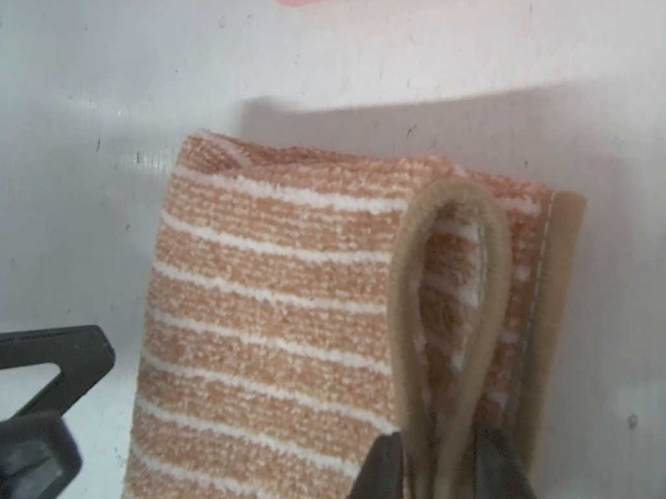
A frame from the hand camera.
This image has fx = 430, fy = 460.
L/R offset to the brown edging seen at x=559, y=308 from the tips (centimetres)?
Right 3.2 centimetres.

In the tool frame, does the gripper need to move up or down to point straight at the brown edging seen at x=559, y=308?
Up.

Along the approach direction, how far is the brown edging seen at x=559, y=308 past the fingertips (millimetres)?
About 12 millimetres.

